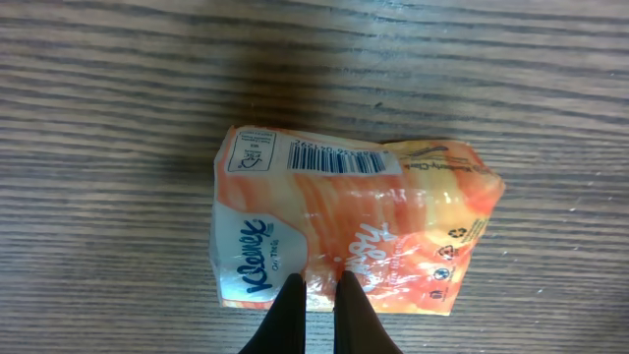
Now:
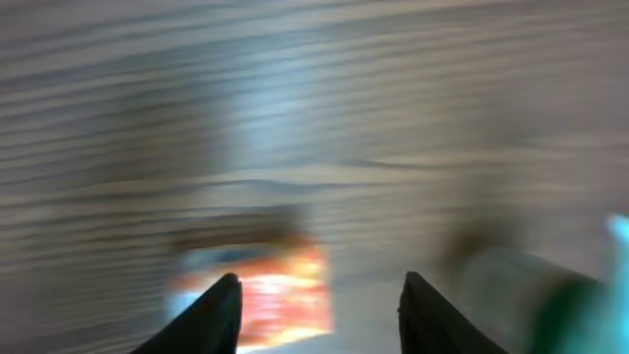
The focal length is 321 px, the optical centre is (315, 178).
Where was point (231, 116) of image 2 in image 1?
out of view
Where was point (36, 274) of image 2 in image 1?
[46, 47]
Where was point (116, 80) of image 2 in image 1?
out of view
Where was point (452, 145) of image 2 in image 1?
out of view
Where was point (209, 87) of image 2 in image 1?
out of view
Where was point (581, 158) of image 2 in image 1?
out of view
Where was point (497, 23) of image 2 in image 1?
out of view
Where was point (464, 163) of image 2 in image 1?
out of view
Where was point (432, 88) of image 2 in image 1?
out of view
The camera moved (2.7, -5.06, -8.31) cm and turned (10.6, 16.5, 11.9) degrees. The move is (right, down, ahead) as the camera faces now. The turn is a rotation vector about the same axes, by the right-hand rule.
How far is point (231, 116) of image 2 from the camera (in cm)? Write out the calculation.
Same point in image 1: out of view, so can't triangulate
Estimated depth ≈ 17.6 cm
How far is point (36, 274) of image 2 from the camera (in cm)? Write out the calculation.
Same point in image 1: (46, 47)
Lens distortion: small
Without the rotation = (46, 47) rotated by (-10.6, -16.5, -11.9) degrees = (-171, 163)
Disparity in x = -171 - 36 = -207 px
Pixels from centre = -171 - 315 = -486 px
Depth = (focal length * move right - pixels from centre * move ahead) / disparity = (321 * 2.7 - (-486) * (-8.31)) / (-207) = (866.7 - 4038.66) / (-207) = -3171.96 / (-207) = 15.3 cm
